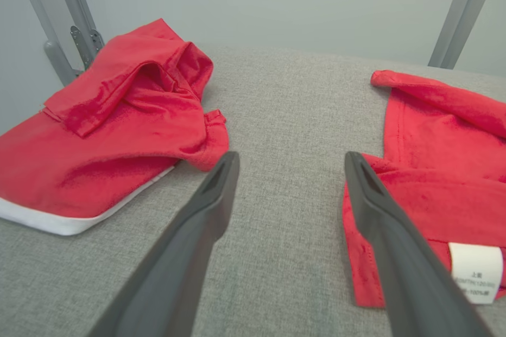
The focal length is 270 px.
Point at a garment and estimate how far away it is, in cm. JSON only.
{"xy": [123, 123], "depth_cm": 21.5}
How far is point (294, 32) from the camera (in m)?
0.68
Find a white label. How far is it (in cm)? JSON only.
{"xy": [478, 259], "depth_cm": 13.5}
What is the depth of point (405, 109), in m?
0.26
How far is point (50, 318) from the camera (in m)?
0.13
